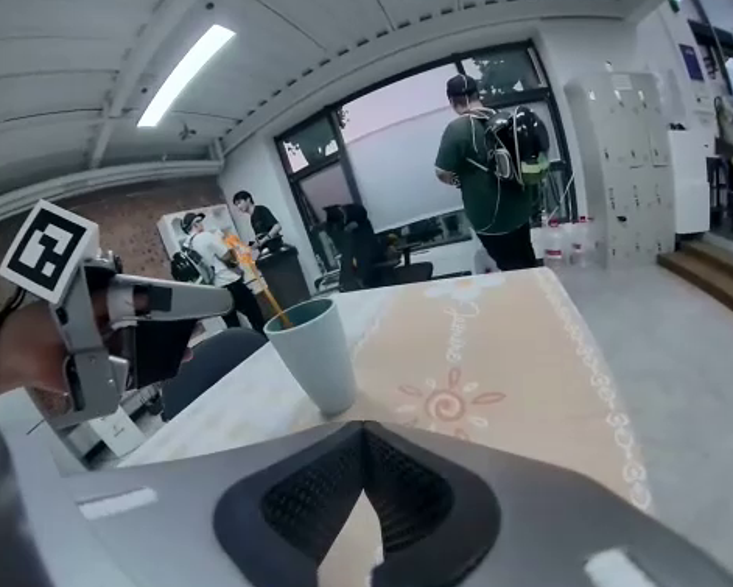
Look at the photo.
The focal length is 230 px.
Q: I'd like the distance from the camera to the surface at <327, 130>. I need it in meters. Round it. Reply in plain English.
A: The estimated depth of the surface at <327, 130> from the camera is 2.7 m.
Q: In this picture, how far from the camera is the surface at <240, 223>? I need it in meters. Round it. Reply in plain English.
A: From the viewpoint of this photo, the surface at <240, 223> is 3.3 m away.
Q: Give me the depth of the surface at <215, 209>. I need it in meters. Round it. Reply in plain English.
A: From where the picture was taken, the surface at <215, 209> is about 2.9 m away.
